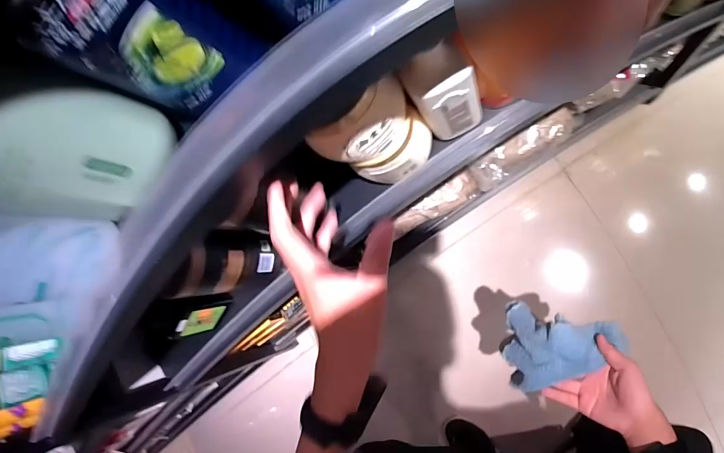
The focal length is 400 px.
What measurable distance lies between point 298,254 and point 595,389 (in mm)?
407

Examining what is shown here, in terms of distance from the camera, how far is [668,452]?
29.1 cm

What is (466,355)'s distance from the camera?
91.8 centimetres

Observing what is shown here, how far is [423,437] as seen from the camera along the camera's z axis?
94.2 cm

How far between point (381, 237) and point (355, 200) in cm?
21.8

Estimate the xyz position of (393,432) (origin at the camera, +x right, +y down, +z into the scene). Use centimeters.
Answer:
(6.3, 54.8, 96.3)

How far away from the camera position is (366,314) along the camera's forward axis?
1.014ft

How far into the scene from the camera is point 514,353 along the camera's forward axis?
529 millimetres

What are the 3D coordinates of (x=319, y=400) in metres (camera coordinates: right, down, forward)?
(-0.044, 0.150, 0.327)

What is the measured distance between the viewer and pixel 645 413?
33.9 centimetres

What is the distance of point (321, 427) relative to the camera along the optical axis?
0.31m

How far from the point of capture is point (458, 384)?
922 millimetres

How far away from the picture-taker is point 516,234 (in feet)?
5.84

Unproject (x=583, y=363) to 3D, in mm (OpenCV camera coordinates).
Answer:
(272, 169, 415)
